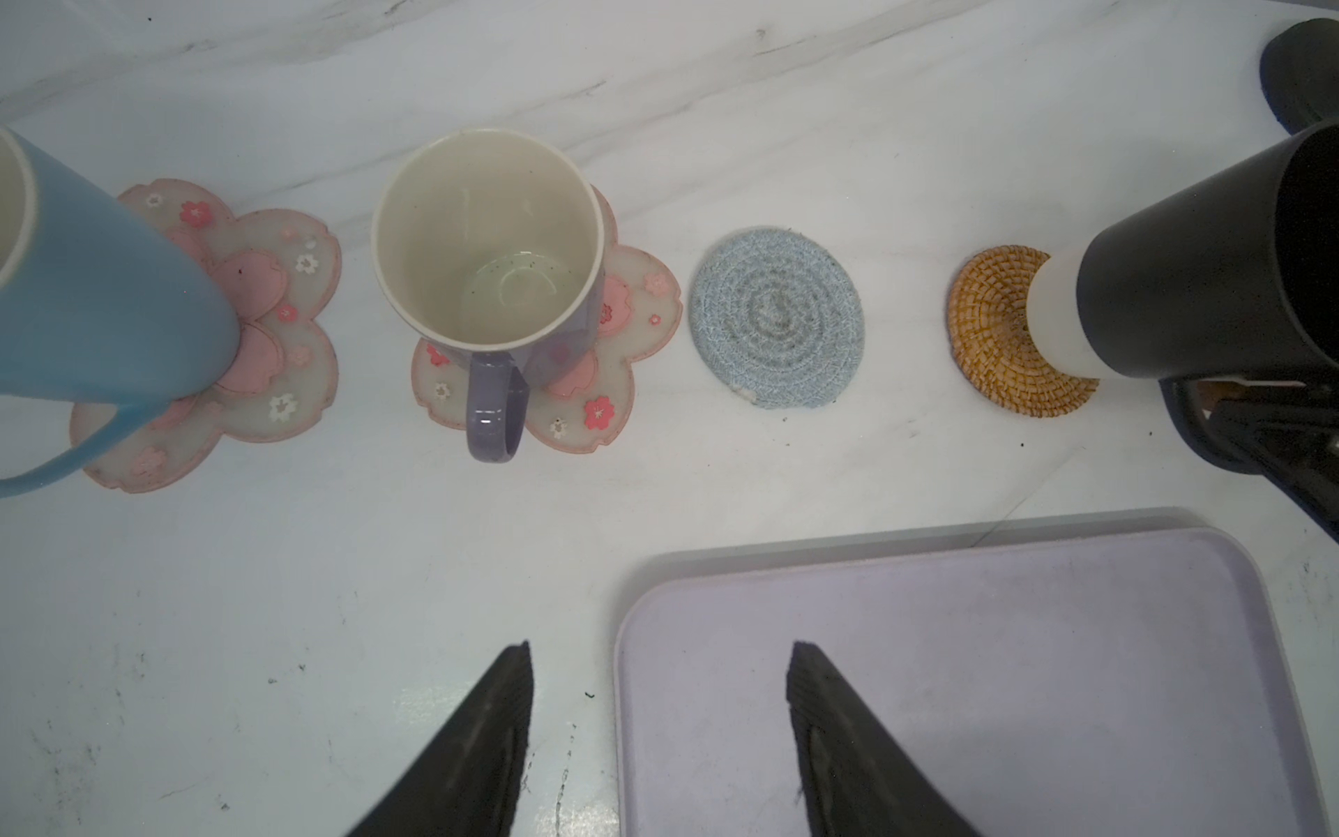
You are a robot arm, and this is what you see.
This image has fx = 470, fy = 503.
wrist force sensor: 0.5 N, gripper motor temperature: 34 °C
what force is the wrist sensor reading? the wrist force sensor reads 0.5 N.
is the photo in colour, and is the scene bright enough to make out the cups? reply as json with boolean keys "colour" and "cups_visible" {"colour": true, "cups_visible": true}
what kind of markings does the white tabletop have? grey marble-like veins
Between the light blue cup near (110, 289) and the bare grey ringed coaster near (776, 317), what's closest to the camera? light blue cup
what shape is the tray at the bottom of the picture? rectangle with rounded corners
